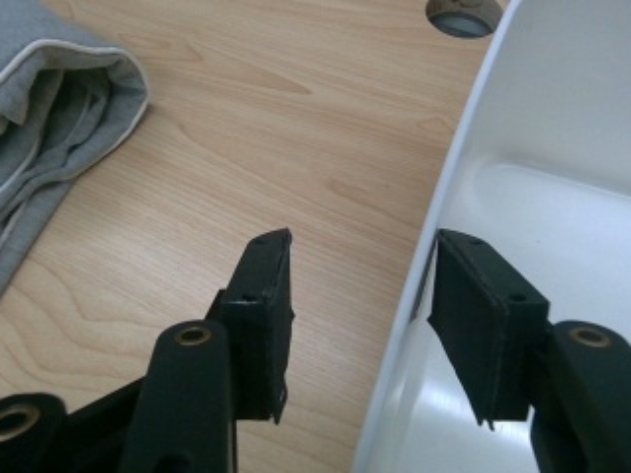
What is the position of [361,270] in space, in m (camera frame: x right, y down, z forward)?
(0.021, 0.016, 0.197)

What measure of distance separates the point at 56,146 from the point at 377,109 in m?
0.168

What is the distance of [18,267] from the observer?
20.4 cm

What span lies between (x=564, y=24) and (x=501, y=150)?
59 millimetres

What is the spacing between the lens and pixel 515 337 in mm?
69

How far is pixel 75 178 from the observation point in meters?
0.225

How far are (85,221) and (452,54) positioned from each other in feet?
0.743

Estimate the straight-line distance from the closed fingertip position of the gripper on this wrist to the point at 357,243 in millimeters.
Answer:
92

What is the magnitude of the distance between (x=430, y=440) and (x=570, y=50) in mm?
158

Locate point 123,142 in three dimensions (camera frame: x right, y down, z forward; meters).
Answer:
(-0.104, -0.051, 0.234)

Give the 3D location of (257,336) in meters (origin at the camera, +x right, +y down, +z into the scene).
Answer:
(-0.010, 0.017, 0.074)

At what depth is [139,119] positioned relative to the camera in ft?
0.767

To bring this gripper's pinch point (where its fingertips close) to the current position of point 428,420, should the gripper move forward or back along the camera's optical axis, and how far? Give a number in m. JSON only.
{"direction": "forward", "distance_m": 0.048}

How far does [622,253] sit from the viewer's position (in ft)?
0.589

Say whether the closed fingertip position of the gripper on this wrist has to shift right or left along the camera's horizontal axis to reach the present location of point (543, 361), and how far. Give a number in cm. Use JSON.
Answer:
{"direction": "right", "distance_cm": 2.4}

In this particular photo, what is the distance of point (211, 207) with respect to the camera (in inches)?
8.44

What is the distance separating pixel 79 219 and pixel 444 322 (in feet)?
0.628

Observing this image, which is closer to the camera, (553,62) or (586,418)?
(586,418)

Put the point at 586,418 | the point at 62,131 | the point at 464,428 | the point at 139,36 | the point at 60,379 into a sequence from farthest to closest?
the point at 139,36, the point at 62,131, the point at 60,379, the point at 464,428, the point at 586,418

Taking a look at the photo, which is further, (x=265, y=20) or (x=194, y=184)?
(x=265, y=20)

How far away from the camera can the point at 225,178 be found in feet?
0.728

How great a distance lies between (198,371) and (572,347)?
0.055 meters

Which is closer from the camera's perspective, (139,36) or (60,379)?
(60,379)

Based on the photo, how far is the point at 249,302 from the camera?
73 mm

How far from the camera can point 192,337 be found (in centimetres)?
7.1

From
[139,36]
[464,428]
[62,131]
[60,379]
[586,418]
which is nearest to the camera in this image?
[586,418]

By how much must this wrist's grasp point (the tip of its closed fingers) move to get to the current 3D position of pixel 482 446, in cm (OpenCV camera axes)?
(4.8, 6.9, 3.9)
